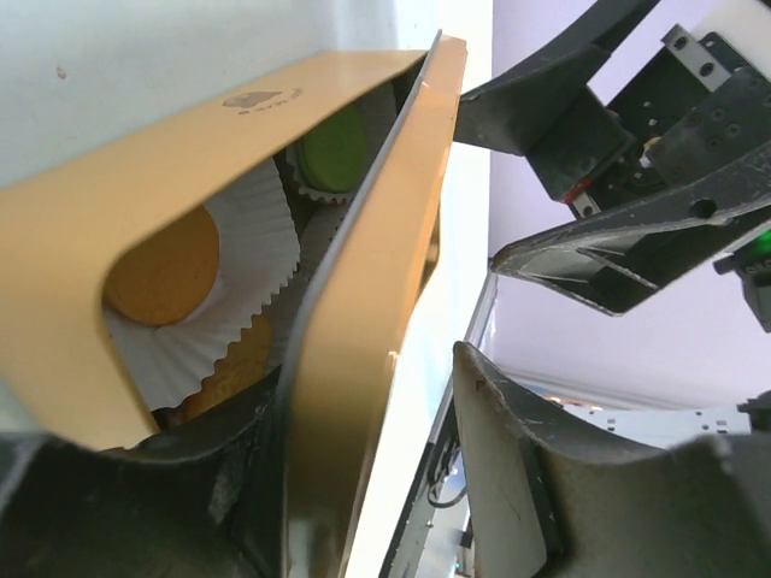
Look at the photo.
Which lateral direction decreases the gripper's distance from the green cookie at (333, 151)?
A: right B: left
B
Which direction on screen, down or up, brings the green cookie at (333, 151) to the orange cookie at (164, 277)?
A: down B: up
A
relative to the orange cookie at (164, 277), is the green cookie at (333, 151) left or right in the picture?
A: left B: right
B
